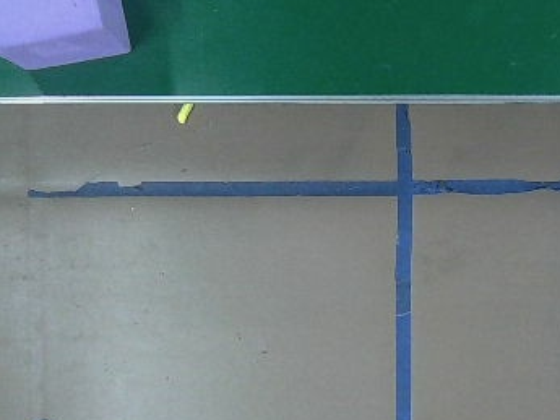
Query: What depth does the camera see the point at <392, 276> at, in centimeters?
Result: 49.7 centimeters
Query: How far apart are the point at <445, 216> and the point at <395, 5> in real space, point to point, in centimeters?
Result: 14.6 centimeters
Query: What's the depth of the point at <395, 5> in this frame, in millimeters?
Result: 422 millimeters
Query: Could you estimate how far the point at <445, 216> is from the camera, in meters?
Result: 0.493 meters
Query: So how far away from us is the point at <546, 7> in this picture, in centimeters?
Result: 41.5 centimeters
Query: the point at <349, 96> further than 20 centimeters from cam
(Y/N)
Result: Y
